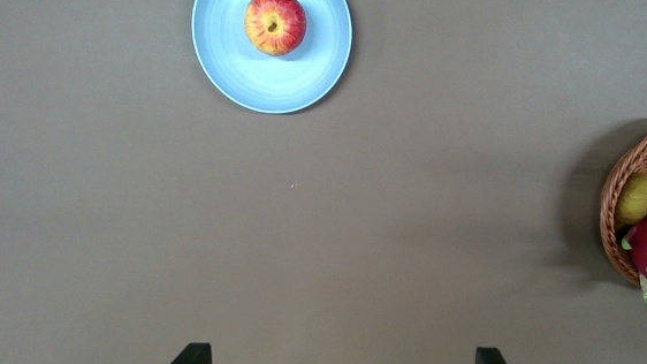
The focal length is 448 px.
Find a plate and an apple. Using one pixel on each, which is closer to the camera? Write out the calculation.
Plate: at (324, 62), depth ~ 57.5 cm
Apple: at (274, 22), depth ~ 50.9 cm
Depths: 50.9 < 57.5
Closer to the camera: apple
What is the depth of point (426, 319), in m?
0.68
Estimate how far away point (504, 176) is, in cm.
62.9
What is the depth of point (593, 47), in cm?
59.1
